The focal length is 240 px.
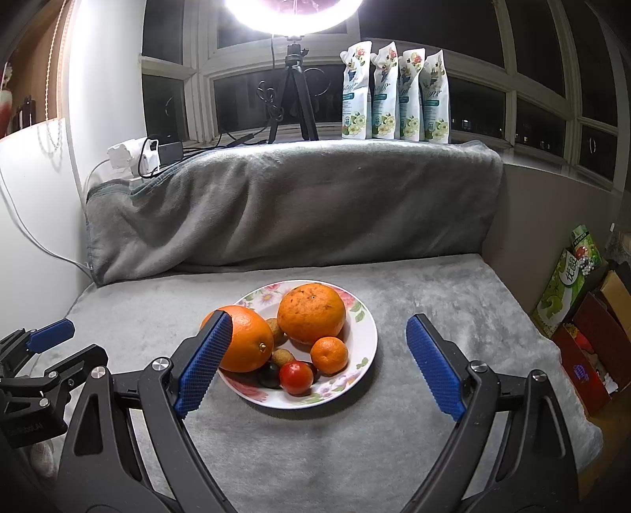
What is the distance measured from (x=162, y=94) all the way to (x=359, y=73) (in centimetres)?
79.6

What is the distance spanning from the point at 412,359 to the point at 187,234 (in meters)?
0.371

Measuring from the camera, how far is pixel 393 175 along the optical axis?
0.332 meters

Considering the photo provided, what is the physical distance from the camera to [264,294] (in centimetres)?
31.0

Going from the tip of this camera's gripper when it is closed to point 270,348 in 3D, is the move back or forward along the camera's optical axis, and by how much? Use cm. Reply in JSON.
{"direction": "forward", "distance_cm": 6.9}

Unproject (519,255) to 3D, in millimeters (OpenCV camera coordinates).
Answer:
(465, 14, 415)

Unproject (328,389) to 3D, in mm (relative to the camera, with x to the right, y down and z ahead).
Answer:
(10, 126, 193)

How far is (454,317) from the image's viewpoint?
27.6 centimetres

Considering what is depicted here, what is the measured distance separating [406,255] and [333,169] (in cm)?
19.1

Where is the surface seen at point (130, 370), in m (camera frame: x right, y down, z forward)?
(-0.243, 0.157, 0.216)

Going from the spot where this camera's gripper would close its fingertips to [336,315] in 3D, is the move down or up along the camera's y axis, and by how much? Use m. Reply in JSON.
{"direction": "down", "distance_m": 0.032}

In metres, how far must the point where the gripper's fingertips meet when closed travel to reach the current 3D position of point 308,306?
0.115

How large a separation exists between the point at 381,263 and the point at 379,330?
14.2cm

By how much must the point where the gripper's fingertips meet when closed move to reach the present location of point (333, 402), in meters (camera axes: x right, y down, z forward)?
(0.014, 0.110, 0.069)

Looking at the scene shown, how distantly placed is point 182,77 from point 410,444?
129.5cm

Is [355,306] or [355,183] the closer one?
[355,306]

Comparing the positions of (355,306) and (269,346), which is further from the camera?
(355,306)

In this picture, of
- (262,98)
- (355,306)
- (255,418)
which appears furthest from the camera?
(262,98)

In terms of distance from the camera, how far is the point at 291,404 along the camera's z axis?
175 millimetres

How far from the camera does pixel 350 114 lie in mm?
452

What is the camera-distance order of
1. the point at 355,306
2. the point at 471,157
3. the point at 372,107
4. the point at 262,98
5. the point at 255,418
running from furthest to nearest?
1. the point at 372,107
2. the point at 262,98
3. the point at 471,157
4. the point at 355,306
5. the point at 255,418

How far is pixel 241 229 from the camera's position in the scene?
14.22 inches

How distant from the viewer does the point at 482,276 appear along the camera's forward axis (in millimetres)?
333

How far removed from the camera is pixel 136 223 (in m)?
0.363

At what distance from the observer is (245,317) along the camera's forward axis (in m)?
0.200

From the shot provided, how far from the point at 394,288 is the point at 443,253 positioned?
0.439ft

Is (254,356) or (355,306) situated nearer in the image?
(254,356)
